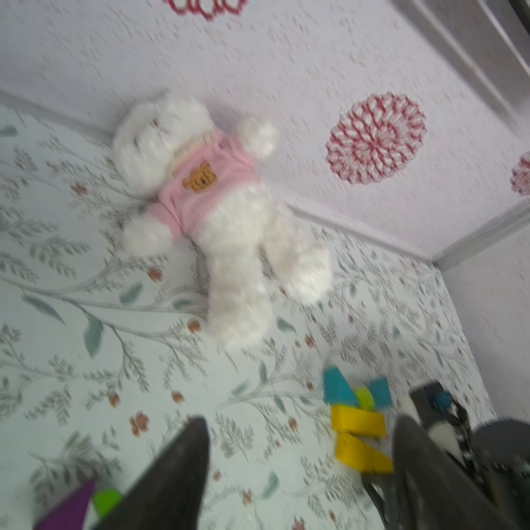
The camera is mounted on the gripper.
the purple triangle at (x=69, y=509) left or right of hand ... Left.
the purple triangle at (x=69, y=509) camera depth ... 8.3 inches.
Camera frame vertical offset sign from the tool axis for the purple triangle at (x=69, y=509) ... Down.
